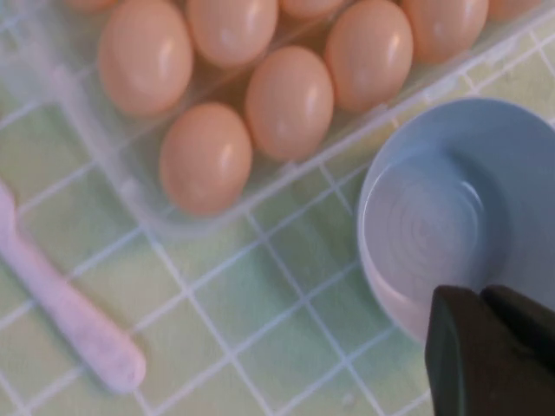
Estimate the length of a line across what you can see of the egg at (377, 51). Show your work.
Actual size ~ 4.1 cm
Edge pixels: (328, 65), (411, 43)
Size in the image = sqrt((411 - 328)**2 + (65 - 43)**2) = 86 px
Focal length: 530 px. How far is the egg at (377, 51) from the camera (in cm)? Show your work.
Depth = focal length * actual size / size in the image = 530 * 4.1 / 86 = 25.3 cm
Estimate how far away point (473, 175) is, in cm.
29.6
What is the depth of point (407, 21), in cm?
25.8
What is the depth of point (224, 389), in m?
0.279
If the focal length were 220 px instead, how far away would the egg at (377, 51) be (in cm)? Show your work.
Depth = focal length * actual size / size in the image = 220 * 4.1 / 86 = 10.5 cm
